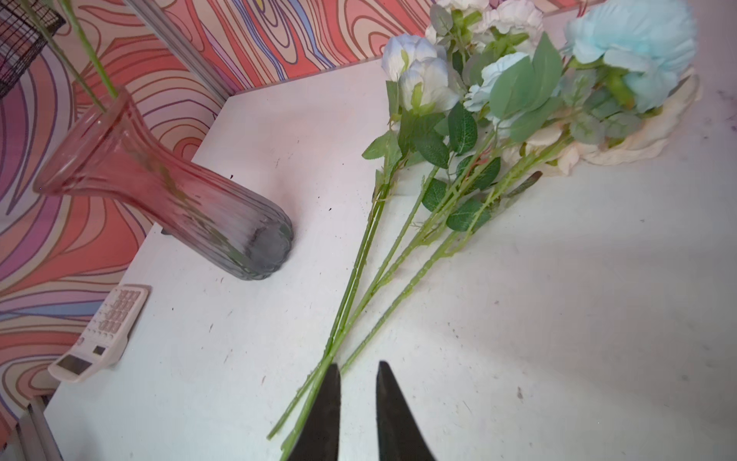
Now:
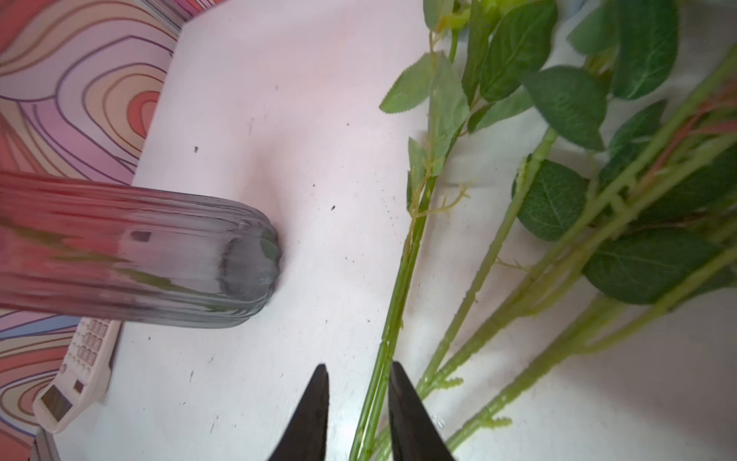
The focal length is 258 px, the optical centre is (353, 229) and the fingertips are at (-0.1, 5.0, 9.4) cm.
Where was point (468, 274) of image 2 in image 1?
[398, 230]
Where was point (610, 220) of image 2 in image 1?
[452, 198]
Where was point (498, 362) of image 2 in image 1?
[409, 268]
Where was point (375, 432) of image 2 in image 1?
[346, 318]
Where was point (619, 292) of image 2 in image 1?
[457, 228]
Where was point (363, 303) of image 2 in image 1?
[344, 259]
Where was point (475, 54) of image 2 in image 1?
[405, 132]
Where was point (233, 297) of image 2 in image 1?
[256, 265]
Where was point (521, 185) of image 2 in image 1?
[423, 188]
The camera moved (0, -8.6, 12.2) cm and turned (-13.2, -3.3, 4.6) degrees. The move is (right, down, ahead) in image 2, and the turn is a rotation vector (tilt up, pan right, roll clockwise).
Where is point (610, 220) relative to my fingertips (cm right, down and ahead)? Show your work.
Match in image 1: (452, 198)
Lens distortion: small
Corrected for the turn = (452, 198) rotated by (13.2, 3.3, -4.6) degrees = (471, 124)
Parallax in x = 471 - 610 = -139 px
Pixels from centre = 471 - 353 = 118 px
Depth = (focal length * move right - pixels from centre * move ahead) / parallax = (258 * 0 - 118 * 12.2) / (-139) = (0 - 1439.6) / (-139) = -1439.6 / (-139) = 10.4 cm
Right of the camera = (x - centre x) * depth / focal length = (610 - 353) * 10.4 / 258 = 10.4 cm
Down from the camera = (y - centre y) * depth / focal length = (220 - 229) * 10.4 / 258 = -0.4 cm
From the fingertips = (right, down, depth) - fingertips = (10.4, -0.4, 10.4) - (-0.1, 5.0, 9.4) = (10.5, -5.4, 1.0) cm
Would the fingertips close on that exact spot? no
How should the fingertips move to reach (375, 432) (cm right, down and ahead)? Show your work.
Match in image 1: (346, 318)
Lens distortion: small
Corrected for the turn = (346, 318) rotated by (13.2, 3.3, -4.6) degrees = (365, 255)
Parallax in y = 255 - 432 = -177 px
Pixels from centre = 255 - 229 = 26 px
Depth = (focal length * move down - pixels from centre * move ahead) / parallax = (258 * (-8.6) - 26 * 12.2) / (-177) = (-2218.8 - 317.2) / (-177) = -2536 / (-177) = 14.3 cm
Right of the camera: about 1.3 cm
Down from the camera: about 10.5 cm
From the fingertips = (right, down, depth) - fingertips = (1.3, 10.5, 14.3) - (-0.1, 5.0, 9.4) = (1.4, 5.5, 4.9) cm
Would the fingertips close on that exact spot? no
